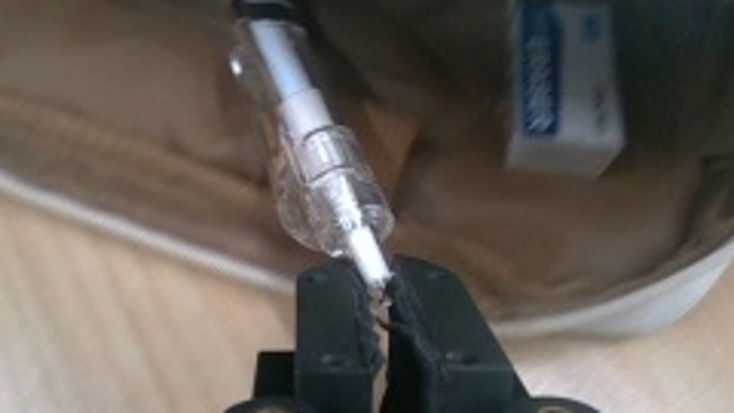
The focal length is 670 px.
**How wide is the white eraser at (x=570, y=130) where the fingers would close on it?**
1.7 centimetres

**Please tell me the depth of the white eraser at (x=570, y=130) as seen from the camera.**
11.4 centimetres

